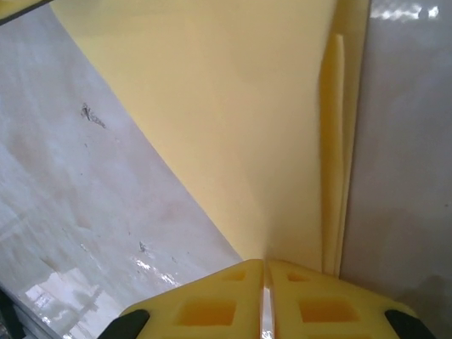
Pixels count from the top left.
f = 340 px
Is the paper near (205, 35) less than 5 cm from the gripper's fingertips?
No
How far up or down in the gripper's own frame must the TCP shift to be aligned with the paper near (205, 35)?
Up by 6.3 cm
